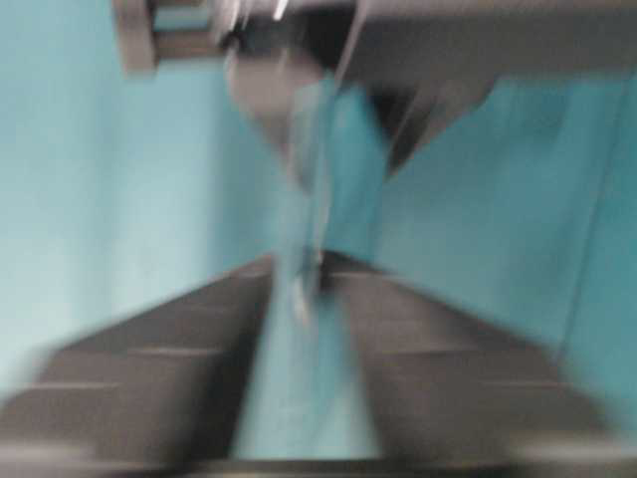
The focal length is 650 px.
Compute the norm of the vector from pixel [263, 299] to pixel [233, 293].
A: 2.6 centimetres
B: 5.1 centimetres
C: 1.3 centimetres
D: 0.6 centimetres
A
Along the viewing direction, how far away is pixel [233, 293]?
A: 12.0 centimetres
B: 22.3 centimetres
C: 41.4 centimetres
A
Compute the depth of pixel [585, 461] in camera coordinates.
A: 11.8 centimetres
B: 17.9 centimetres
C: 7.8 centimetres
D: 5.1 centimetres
C
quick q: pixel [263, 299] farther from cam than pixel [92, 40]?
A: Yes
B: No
B
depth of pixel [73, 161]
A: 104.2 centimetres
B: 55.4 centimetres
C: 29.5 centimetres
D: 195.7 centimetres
C
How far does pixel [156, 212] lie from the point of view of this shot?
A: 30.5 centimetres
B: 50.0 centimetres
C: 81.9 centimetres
A
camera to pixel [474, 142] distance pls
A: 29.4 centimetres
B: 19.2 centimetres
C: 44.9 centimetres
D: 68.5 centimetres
A
